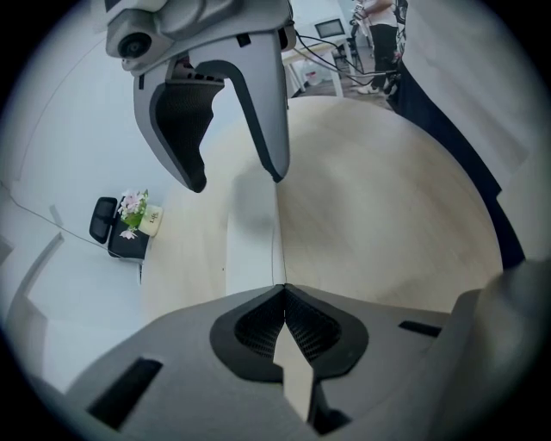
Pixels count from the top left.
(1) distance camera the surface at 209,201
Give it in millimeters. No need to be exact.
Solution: around 247 mm
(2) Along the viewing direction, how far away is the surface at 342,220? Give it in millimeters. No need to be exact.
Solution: around 113 mm
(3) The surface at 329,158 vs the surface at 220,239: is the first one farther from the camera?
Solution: no
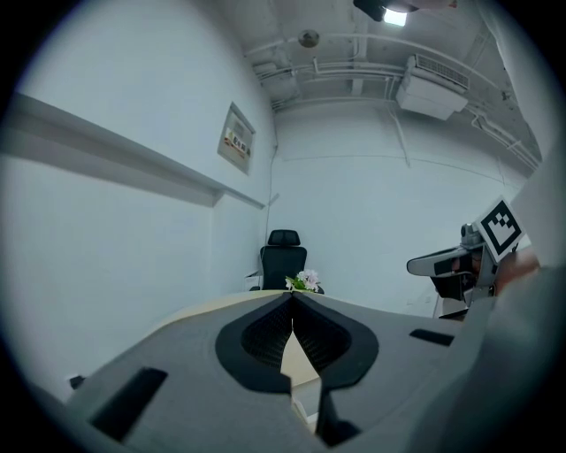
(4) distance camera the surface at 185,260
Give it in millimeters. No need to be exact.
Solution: around 754 mm
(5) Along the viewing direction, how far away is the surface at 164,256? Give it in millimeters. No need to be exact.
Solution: around 615 mm
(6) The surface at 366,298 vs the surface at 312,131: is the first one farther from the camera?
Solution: no
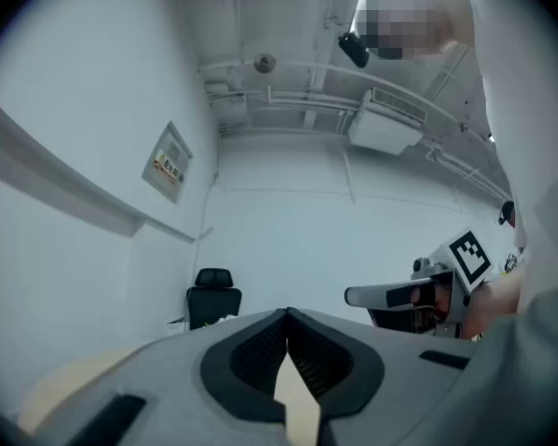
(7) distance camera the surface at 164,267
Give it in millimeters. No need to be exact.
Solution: around 1027 mm
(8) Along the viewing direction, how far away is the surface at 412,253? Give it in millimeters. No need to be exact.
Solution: around 1495 mm
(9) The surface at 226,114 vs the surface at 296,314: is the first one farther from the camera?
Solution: yes
